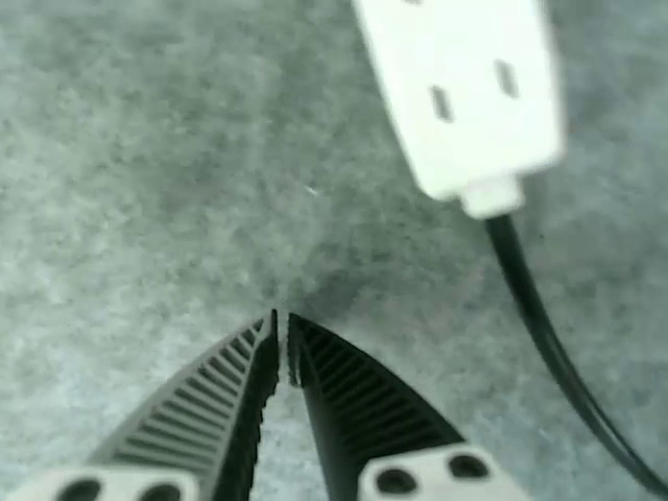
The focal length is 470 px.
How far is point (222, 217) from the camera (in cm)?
11.8
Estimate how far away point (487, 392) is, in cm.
12.8
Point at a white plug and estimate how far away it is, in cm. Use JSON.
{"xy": [464, 68], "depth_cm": 8.5}
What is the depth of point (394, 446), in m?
0.079
